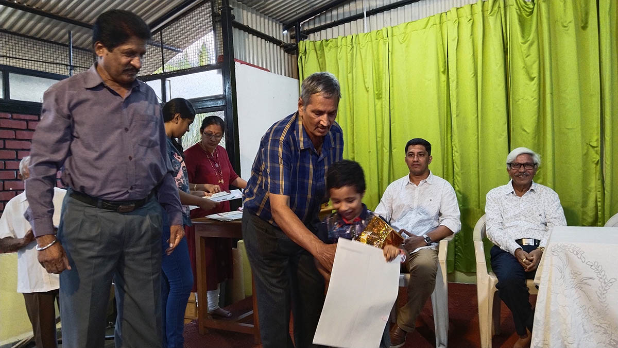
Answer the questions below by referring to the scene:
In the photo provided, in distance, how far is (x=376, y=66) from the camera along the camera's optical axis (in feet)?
13.5

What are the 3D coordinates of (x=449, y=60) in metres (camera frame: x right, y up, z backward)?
(1.19, 0.96, -3.67)

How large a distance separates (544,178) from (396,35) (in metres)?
1.75

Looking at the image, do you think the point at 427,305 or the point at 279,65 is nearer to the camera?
the point at 427,305

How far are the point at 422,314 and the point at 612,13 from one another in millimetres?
2523

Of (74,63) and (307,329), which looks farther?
(74,63)

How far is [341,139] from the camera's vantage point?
1.69 metres

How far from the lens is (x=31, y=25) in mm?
3303

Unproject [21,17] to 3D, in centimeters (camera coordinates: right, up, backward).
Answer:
(-213, 116, -321)

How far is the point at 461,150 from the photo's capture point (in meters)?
3.66

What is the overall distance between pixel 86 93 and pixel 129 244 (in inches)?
21.0

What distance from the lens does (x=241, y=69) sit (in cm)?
400

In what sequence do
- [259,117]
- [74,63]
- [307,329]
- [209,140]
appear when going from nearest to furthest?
[307,329]
[209,140]
[74,63]
[259,117]

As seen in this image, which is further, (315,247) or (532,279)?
(532,279)

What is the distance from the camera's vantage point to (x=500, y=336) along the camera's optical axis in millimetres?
2686

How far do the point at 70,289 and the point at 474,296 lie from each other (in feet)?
9.71

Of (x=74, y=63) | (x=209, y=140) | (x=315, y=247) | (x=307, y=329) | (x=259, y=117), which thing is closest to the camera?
(x=315, y=247)

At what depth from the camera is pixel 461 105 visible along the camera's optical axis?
12.0 ft

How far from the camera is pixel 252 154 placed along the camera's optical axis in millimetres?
4223

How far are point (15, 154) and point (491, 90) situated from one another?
3828 mm

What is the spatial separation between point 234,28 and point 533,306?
3.36 m

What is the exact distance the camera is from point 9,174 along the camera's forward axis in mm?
3367

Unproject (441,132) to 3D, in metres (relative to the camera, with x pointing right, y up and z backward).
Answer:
(1.14, 0.36, -3.75)
